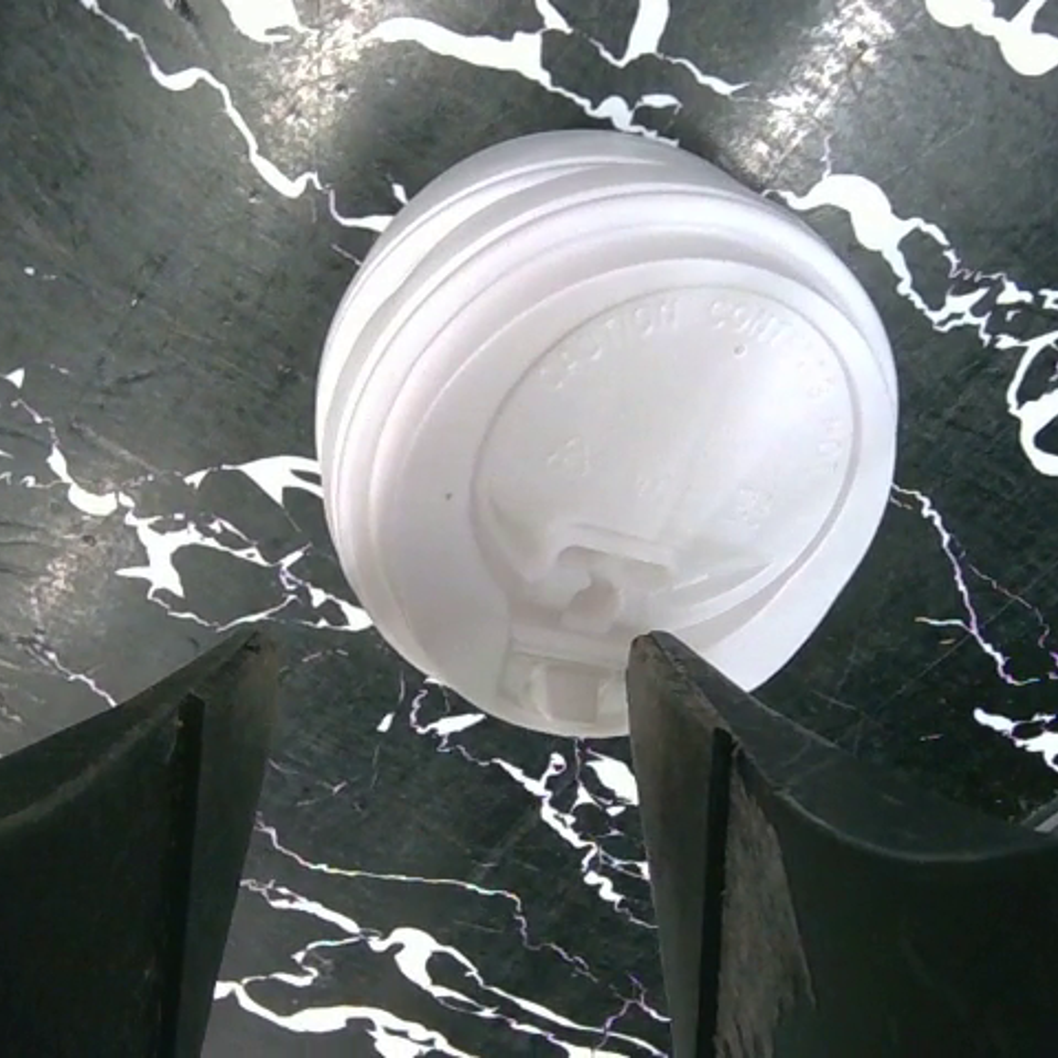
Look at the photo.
What's the minimum gripper opening that fits around the white lid located at x=607, y=375? Use millimetres. Tell me briefly.
Answer:
Just about 89mm.
